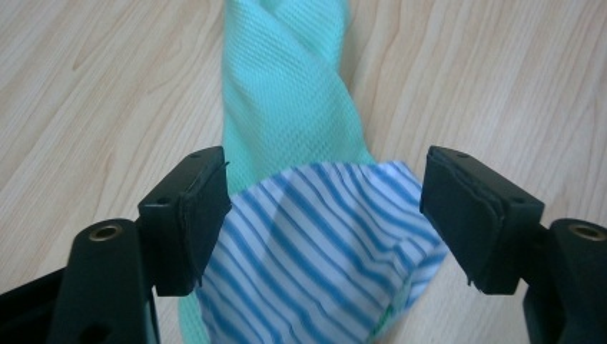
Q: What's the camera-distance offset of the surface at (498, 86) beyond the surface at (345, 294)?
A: 4.7 centimetres behind.
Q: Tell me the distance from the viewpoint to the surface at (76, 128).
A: Close to 19.5 centimetres.
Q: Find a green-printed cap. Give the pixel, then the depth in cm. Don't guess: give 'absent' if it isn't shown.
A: absent
